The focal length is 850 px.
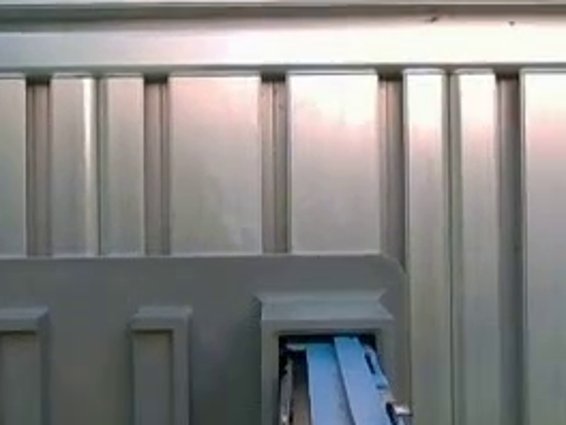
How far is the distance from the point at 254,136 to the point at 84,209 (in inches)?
2.43

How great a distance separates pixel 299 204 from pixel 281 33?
0.058 meters

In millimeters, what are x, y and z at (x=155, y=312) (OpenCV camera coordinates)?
(-41, 32, 275)

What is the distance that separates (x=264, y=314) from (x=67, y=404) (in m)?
0.076

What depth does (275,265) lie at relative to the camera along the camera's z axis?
280mm

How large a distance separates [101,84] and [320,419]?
155 millimetres

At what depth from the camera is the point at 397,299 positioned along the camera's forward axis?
28.3cm

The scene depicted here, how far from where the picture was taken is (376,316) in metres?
0.248

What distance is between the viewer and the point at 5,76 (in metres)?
0.285

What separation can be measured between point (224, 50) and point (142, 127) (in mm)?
38

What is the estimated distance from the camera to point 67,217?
0.286 metres

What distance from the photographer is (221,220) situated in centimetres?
28.6

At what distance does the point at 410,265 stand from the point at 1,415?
141mm

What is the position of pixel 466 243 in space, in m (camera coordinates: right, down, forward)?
(0.062, 0.010, 0.287)

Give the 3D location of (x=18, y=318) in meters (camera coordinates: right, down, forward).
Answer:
(-0.083, 0.033, 0.270)

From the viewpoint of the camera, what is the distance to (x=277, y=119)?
288 mm

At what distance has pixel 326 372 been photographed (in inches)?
8.30

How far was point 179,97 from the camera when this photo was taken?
28.5 centimetres
